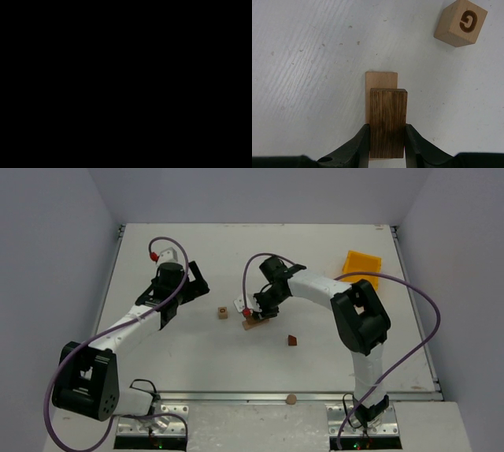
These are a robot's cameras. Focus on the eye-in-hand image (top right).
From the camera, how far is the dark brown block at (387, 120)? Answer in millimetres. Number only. 137
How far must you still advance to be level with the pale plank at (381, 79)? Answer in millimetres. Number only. 35
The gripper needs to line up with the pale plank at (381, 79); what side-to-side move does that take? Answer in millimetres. 7 left
